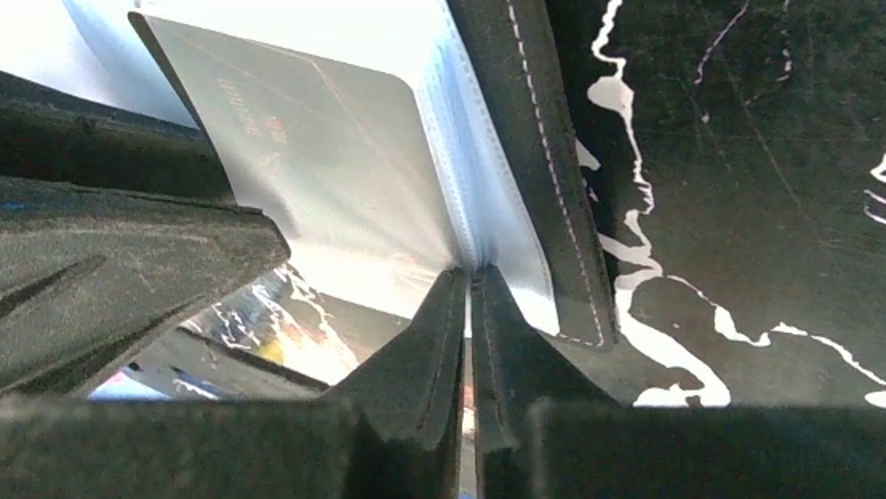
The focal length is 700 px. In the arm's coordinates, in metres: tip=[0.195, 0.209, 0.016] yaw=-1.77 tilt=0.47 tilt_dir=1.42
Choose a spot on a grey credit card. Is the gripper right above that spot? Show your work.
Grey credit card: pixel (312, 120)
Spot straight below the gripper: (481, 252)
Offset right in the image ~ -0.026 m
Offset up in the image ~ 0.042 m
Image right, in the arm's axes = (cos(yaw), sin(yaw)) = (cos(-1.77), sin(-1.77)) = (-0.198, -0.980)
Image up, in the arm's axes = (-sin(yaw), cos(yaw)) = (0.980, -0.198)
Move = offset right * image right + offset up * image up = -0.026 * (-0.198, -0.980) + 0.042 * (0.980, -0.198) = (0.046, 0.017) m
New position = tip + move = (0.195, 0.209) + (0.046, 0.017) = (0.241, 0.226) m
Distance to move = sqrt(0.046**2 + 0.017**2) = 0.049 m
Lined up (within 0.02 m)? 0.049 >= 0.02, so no
